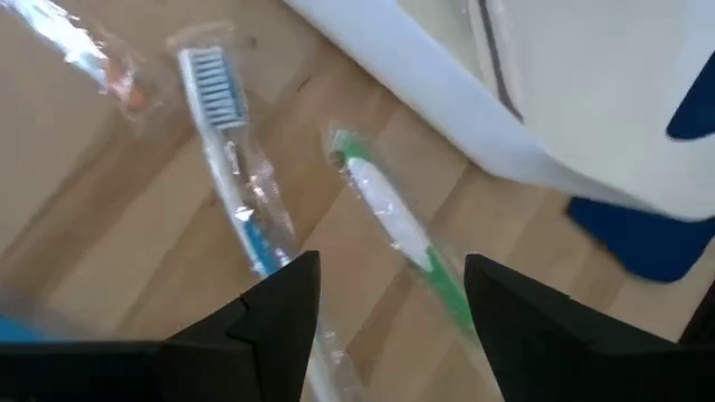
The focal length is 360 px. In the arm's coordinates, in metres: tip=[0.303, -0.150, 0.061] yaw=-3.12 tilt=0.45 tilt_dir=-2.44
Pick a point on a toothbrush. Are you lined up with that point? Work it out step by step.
Toothbrush: at (371, 183)
Going straight down, the gripper lands at: (343, 240)
Offset right in the image ≈ 0.013 m
Offset up in the image ≈ 0.025 m
Image right, in the arm's axes = (cos(yaw), sin(yaw)) = (cos(-3.12), sin(-3.12)) = (-1.000, -0.022)
Image up, in the arm's axes = (-sin(yaw), cos(yaw)) = (0.022, -1.000)
Move = offset right × image right + offset up × image up = 0.013 × (-1.000, -0.022) + 0.025 × (0.022, -1.000) = (-0.012, -0.025) m
Target = tip + move = (0.303, -0.150) + (-0.012, -0.025) = (0.291, -0.175) m
Distance to move = √((-0.012)² + (-0.025)²) = 0.028 m
Lined up (within 0.02 m)? 0.028 ≥ 0.02, so no
